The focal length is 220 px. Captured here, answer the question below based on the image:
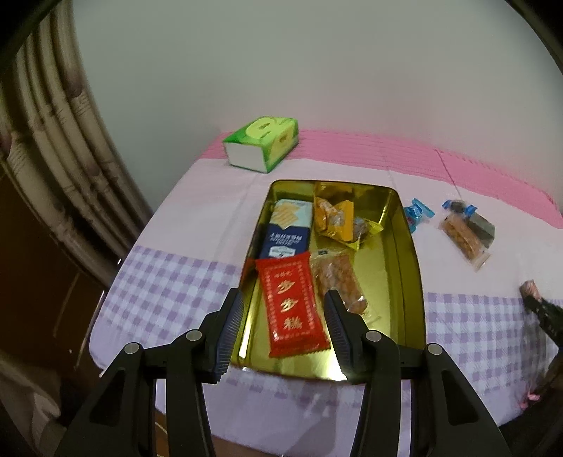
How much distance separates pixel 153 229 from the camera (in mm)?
322

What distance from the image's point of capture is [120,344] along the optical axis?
20.1 cm

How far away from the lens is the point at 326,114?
0.44 meters

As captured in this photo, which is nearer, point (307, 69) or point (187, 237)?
point (187, 237)

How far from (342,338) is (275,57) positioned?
0.52 m

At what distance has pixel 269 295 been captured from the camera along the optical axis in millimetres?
217

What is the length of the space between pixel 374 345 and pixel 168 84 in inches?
26.71

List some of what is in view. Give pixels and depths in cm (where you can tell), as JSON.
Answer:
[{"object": "green tissue box", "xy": [264, 144], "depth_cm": 34.2}, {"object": "gold tin tray", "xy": [410, 281], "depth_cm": 20.1}, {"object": "clear snack bar", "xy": [464, 239]}, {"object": "red packet", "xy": [290, 306], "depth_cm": 20.9}, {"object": "dark packet", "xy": [482, 225]}, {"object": "blue candy", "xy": [415, 214], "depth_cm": 26.6}]

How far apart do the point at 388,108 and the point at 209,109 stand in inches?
17.68

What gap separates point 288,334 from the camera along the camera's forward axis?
0.20m

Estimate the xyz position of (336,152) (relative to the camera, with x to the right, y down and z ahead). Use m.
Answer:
(0.113, -0.176, 0.412)

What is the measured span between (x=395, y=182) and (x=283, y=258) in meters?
0.26

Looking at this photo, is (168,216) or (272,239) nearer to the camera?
(272,239)

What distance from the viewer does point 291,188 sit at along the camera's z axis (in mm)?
296

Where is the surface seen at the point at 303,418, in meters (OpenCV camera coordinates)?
(0.020, 0.170, 0.152)

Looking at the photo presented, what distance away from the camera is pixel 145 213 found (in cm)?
87.9

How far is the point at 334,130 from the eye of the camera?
18.54 inches

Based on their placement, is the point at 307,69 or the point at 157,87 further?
the point at 157,87
